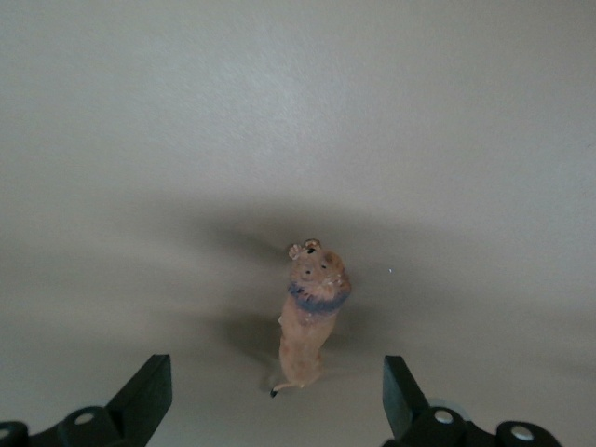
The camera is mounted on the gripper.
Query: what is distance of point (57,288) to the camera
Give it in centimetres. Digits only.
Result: 24.3
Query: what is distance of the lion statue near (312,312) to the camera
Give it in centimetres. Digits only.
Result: 18.8
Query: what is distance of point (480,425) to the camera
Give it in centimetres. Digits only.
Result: 28.1
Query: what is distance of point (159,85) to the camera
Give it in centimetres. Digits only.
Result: 22.2
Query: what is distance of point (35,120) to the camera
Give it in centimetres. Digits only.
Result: 22.2
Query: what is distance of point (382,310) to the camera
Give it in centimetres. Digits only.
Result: 25.7
